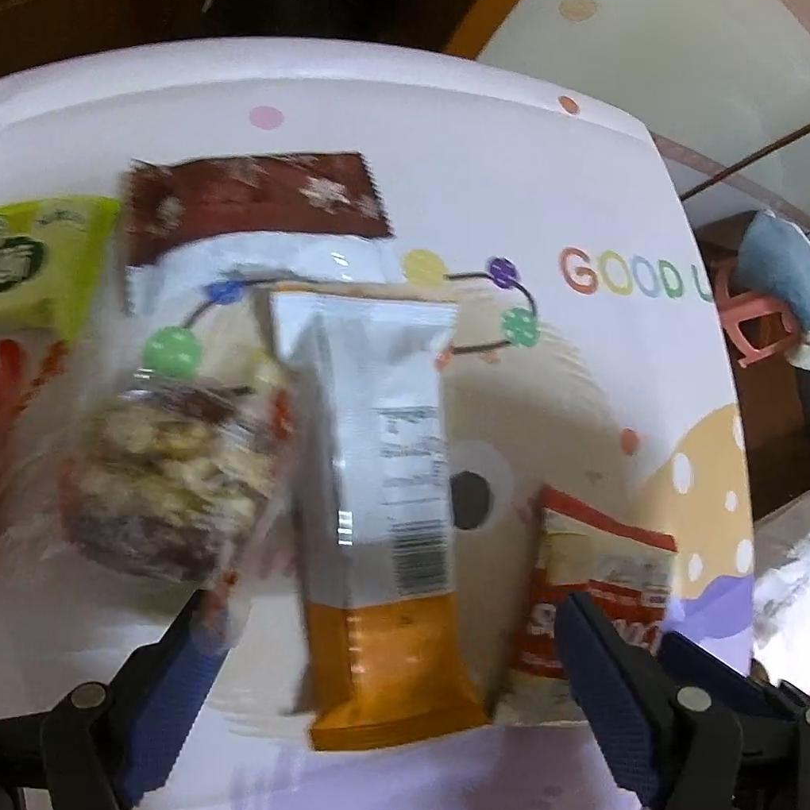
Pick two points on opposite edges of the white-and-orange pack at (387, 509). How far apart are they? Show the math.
True size ≈ 4.4 cm
Edges: (292, 521), (451, 502)
Size in the image = sqrt((451 - 292)^2 + (521 - 502)^2) = 160 px
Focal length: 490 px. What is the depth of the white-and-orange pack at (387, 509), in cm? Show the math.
Distance = focal length * true size / size in the image = 490 * 4.4 / 160 = 13.5 cm
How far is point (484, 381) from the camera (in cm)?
15.6
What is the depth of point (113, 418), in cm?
9.6
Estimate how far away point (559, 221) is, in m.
0.173
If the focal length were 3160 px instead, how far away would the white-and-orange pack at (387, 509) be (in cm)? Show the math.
Distance = focal length * true size / size in the image = 3160 * 4.4 / 160 = 86.9 cm
